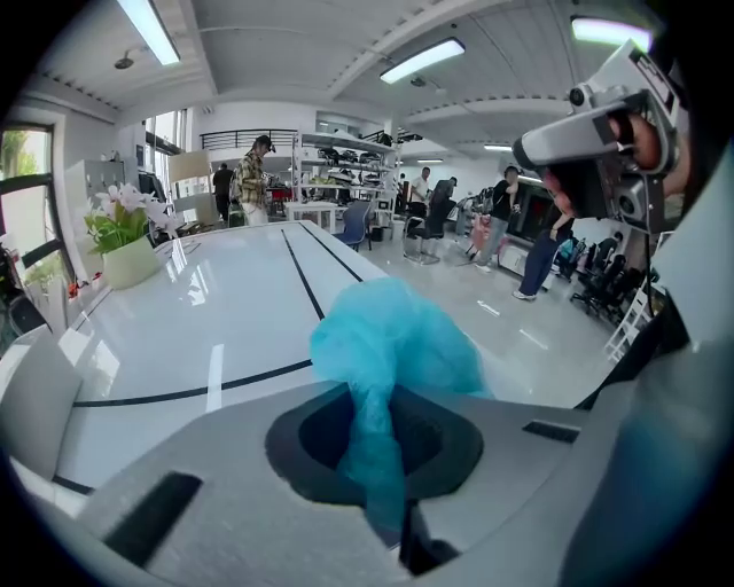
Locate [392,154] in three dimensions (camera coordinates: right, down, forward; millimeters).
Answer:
(525, -2925, 3174)

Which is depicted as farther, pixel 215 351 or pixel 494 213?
pixel 494 213

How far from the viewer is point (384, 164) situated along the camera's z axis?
3.423m

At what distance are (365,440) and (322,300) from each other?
156mm

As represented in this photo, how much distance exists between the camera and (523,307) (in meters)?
1.752

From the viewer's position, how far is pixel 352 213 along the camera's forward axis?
1855mm

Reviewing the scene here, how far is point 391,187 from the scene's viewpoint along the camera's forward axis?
3.498m

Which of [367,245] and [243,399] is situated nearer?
[243,399]

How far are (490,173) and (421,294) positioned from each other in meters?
5.707

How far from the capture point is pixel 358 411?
72 mm

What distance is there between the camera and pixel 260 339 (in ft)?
0.467

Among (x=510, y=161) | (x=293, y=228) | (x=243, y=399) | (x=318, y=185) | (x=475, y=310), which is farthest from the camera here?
(x=510, y=161)

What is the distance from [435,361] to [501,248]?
12.585 feet

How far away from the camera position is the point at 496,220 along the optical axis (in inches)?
92.34

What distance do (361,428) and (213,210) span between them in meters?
5.553

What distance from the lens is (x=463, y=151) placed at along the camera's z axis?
14.169 feet

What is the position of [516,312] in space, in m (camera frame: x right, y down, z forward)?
(1.721, 0.264, 1.655)

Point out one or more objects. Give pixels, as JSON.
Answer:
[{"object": "bag", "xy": [395, 341]}]
